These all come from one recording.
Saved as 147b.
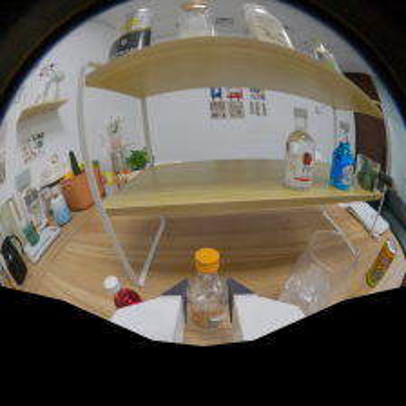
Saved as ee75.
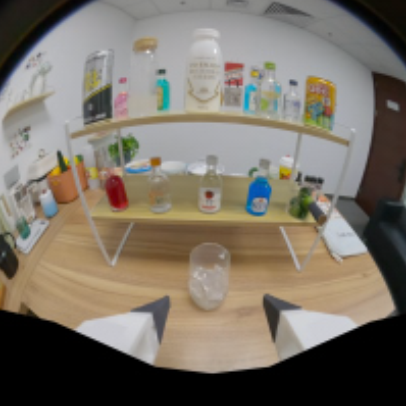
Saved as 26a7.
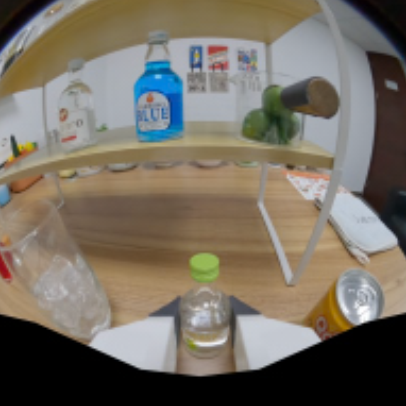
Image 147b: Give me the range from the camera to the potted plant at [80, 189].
19.1 in.
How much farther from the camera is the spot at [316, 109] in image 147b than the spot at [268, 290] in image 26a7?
49.9 in.
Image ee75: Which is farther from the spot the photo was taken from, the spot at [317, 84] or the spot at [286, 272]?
The spot at [286, 272].
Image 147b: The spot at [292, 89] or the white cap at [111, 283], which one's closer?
The white cap at [111, 283].
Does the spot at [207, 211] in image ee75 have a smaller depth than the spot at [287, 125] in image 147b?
Yep.
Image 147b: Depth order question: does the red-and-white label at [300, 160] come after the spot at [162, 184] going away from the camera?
Nope.
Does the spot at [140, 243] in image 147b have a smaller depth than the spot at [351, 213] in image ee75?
Yep.
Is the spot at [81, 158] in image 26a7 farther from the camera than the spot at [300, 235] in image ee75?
Nope.
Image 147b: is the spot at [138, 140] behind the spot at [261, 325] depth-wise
Yep.
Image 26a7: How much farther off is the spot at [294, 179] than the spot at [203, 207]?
5.3 in.
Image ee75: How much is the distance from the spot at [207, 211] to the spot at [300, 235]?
14.2 in.
